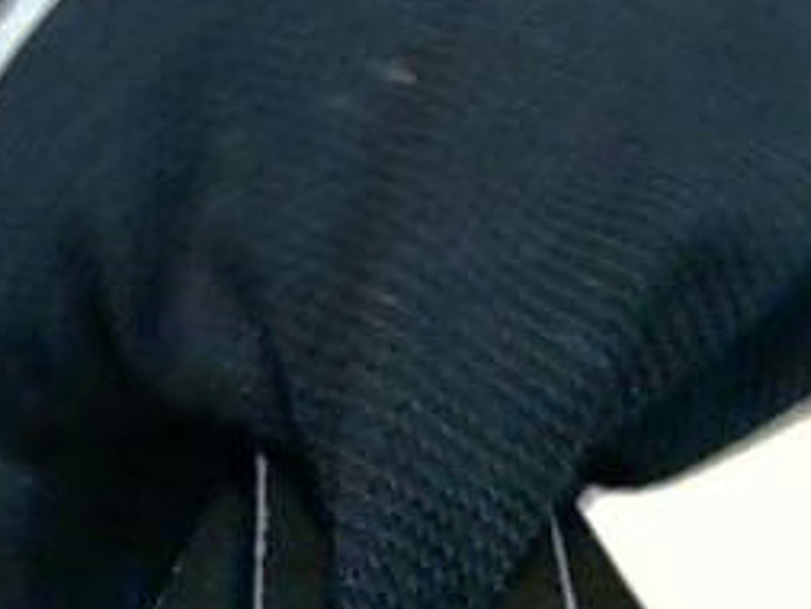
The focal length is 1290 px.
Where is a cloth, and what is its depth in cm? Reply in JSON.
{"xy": [459, 161], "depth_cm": 8.1}
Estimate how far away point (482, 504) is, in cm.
7.3
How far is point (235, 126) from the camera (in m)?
0.091
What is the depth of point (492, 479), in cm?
7.3
